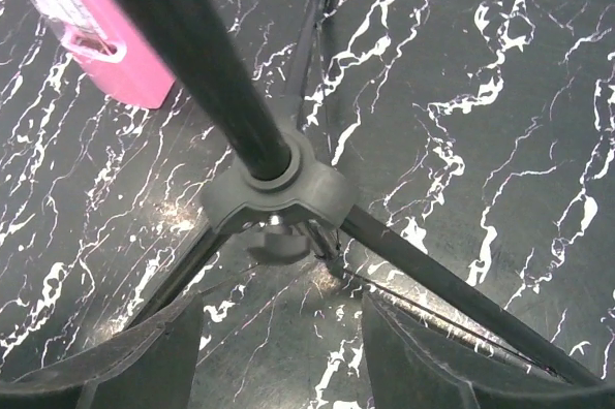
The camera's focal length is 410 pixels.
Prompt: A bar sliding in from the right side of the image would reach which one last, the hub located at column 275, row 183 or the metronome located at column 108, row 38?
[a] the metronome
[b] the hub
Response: a

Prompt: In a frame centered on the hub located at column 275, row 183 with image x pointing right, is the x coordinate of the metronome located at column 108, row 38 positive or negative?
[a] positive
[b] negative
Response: b

